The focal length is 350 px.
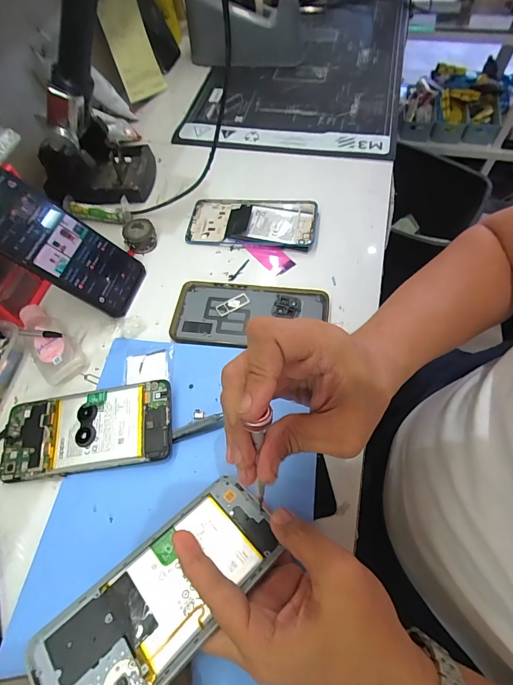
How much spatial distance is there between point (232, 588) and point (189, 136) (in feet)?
1.970

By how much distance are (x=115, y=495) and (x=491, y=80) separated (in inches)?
66.75

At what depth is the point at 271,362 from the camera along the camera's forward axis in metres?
0.182

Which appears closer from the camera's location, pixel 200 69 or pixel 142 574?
pixel 142 574

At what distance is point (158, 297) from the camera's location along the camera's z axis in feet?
1.367

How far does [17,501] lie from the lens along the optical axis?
12.55 inches

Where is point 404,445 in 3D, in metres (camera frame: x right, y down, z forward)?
(0.164, 0.113, 0.387)

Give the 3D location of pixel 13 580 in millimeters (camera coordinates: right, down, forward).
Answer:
(-197, 192, 291)

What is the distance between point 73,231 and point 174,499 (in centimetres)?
29.3

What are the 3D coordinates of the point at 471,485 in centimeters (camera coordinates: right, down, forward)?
(17.3, 11.4, 28.2)

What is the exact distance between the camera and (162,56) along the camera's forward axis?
70.4cm

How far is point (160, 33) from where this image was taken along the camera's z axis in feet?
2.264

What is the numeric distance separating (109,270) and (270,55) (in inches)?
25.35

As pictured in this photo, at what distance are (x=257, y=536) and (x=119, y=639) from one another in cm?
10.3

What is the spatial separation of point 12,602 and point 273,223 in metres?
0.448

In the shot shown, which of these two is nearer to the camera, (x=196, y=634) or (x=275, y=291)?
(x=196, y=634)

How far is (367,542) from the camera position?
0.397m

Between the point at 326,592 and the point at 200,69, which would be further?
the point at 200,69

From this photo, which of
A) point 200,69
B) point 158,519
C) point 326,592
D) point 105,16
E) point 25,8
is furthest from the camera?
point 200,69

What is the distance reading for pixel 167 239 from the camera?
1.504 ft

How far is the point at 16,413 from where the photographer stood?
346 millimetres

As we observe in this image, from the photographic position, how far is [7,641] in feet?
0.879

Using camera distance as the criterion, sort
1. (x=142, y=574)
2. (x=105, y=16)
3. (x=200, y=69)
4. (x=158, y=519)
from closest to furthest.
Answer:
(x=142, y=574) → (x=158, y=519) → (x=105, y=16) → (x=200, y=69)
